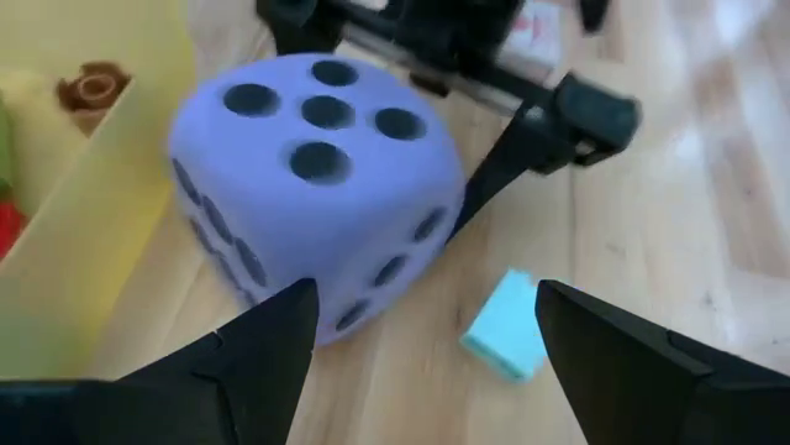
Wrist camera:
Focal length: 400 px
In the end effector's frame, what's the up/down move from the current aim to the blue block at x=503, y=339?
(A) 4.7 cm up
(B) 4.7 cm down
B
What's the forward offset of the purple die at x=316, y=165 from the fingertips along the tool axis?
1.9 cm.
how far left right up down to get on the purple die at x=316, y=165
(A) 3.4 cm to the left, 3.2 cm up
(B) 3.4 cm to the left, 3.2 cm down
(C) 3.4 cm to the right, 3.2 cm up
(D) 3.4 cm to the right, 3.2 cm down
A
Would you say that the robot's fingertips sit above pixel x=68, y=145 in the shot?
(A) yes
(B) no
B
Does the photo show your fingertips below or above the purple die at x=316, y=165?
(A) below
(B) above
A
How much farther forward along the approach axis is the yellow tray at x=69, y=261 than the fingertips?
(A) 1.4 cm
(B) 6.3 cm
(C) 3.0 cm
C
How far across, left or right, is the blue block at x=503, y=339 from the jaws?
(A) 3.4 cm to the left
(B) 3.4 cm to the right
B
